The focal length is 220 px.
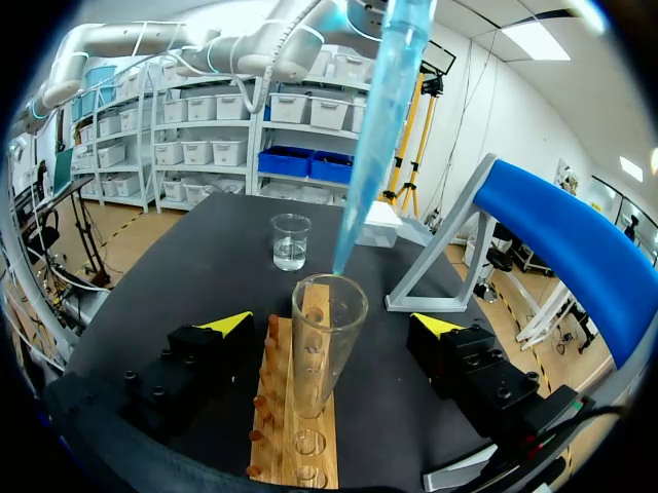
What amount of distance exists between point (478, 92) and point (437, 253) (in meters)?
2.76

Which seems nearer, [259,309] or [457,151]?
[259,309]

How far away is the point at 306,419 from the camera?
11.1 centimetres

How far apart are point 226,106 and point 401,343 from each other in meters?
1.95

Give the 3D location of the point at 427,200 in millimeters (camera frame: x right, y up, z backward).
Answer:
(1109, 466, -2376)

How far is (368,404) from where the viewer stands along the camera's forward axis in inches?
7.55

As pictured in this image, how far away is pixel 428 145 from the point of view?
2.06 m

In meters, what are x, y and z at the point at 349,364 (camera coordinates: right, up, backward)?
(0.019, -0.155, -0.238)

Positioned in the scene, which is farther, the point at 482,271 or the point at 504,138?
the point at 504,138

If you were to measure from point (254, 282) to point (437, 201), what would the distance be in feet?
8.31

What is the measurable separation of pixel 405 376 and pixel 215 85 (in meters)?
2.55

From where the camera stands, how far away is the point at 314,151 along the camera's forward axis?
204.0cm

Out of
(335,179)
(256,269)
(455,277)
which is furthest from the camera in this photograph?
(335,179)

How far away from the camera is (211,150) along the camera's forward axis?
1677 millimetres

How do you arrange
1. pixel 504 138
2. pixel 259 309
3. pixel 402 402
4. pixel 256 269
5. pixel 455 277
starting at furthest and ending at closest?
pixel 504 138
pixel 455 277
pixel 256 269
pixel 259 309
pixel 402 402

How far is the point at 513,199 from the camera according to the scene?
0.549 ft

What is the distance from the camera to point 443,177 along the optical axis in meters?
2.23

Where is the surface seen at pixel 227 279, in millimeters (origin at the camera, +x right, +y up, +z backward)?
(-175, -66, -324)

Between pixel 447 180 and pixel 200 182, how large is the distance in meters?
2.75

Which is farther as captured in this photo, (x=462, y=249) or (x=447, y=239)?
(x=462, y=249)

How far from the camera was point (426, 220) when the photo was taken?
2.50 metres

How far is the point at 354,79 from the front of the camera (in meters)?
1.35

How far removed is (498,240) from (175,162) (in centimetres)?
334.4
